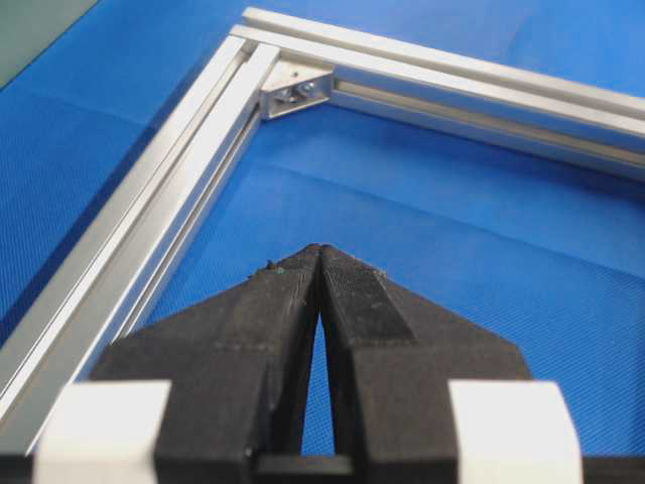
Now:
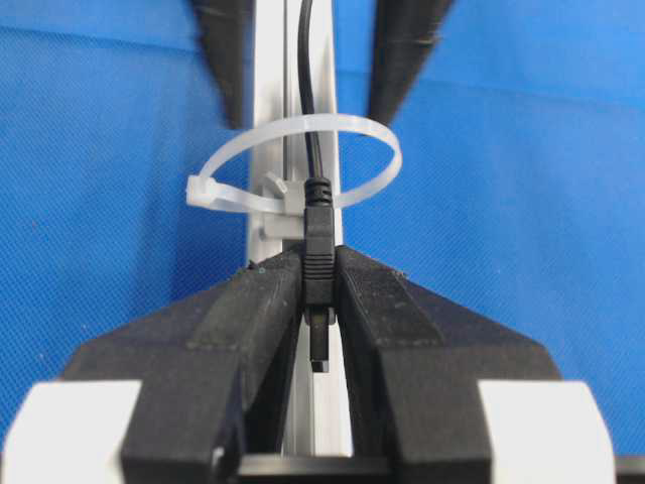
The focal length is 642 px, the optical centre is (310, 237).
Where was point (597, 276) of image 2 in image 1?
out of view
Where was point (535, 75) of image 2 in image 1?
out of view
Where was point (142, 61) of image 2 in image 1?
[639, 293]
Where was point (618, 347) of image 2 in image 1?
out of view
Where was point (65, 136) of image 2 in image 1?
[580, 357]
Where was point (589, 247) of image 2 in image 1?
out of view
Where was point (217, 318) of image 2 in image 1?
on the gripper
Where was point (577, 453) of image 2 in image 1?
on the gripper
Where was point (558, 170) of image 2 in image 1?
out of view
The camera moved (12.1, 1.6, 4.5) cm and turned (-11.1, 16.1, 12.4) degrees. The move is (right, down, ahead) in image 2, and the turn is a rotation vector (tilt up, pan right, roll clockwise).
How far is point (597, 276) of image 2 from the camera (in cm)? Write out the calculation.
Match in image 1: out of view, so can't triangulate
Depth by eye ~ 23.5 cm
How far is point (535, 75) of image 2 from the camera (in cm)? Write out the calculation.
Match in image 1: out of view, so can't triangulate
Depth by eye ~ 28.5 cm
